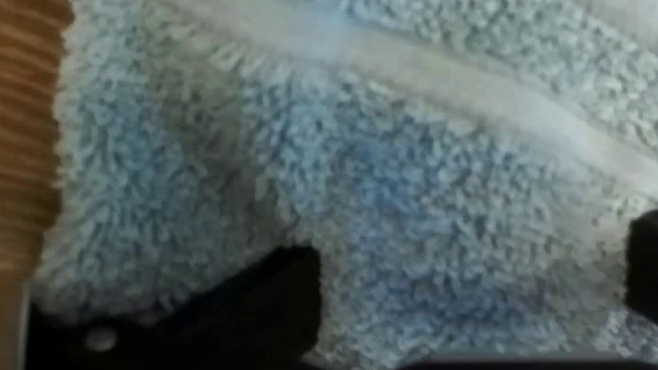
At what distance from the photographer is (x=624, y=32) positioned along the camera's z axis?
0.446ft

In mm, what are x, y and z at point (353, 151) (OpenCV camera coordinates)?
(5, -7, 132)

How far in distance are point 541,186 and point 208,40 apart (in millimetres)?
75

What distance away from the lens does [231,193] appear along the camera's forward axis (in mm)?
131

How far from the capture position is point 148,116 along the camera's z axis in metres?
0.123

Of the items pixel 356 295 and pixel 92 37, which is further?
pixel 356 295

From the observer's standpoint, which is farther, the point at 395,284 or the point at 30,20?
the point at 395,284

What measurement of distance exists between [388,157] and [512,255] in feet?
0.121

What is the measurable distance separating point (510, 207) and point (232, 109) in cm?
6.2

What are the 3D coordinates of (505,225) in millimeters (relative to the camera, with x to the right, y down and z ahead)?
(38, 9, 139)

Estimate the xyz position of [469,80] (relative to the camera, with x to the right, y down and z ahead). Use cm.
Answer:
(2.8, -2.1, 13.1)

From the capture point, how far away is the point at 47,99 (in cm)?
12.5

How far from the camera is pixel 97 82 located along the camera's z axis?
12.0 cm

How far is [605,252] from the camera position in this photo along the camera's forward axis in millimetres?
147

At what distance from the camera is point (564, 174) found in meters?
0.138

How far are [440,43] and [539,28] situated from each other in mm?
21

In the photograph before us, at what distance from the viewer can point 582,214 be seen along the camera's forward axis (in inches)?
5.58

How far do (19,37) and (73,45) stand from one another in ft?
0.037

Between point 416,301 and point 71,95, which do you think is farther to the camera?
point 416,301

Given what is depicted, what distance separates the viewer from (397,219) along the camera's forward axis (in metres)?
0.138

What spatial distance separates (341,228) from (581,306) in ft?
0.197
